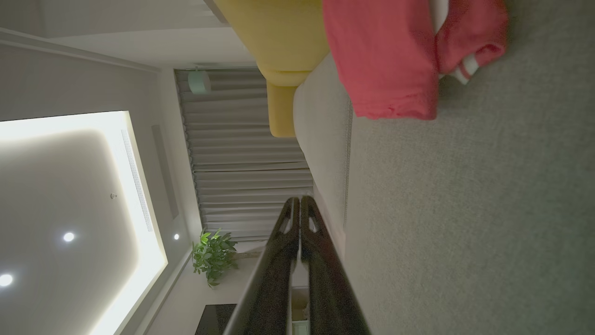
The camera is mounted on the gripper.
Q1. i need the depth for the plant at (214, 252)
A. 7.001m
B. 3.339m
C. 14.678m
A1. B

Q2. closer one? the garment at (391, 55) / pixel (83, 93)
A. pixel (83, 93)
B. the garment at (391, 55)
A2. B

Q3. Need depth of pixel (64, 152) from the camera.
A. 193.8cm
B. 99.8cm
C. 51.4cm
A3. A

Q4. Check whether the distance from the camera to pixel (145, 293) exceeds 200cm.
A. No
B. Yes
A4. B

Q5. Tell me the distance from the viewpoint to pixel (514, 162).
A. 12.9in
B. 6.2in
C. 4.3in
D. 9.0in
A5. C

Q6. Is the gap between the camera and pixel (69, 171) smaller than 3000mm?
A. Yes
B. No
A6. A

